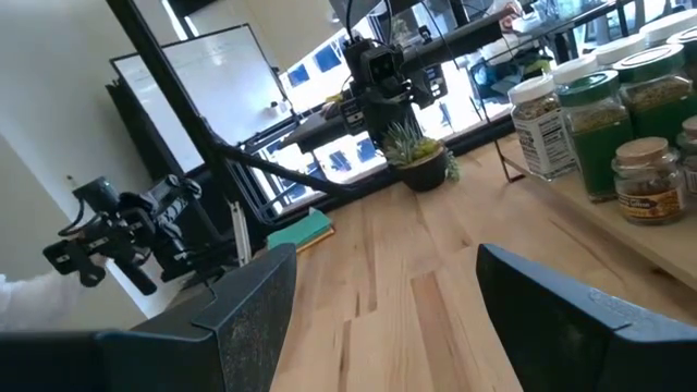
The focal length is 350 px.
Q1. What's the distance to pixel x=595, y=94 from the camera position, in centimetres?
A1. 27.9

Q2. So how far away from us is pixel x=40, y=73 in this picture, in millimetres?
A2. 2214

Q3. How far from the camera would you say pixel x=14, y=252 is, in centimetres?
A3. 197.1

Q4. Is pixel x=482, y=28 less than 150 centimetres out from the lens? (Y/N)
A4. Y

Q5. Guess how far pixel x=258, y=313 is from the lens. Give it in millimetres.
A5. 76

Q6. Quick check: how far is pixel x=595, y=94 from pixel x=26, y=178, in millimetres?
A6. 2691

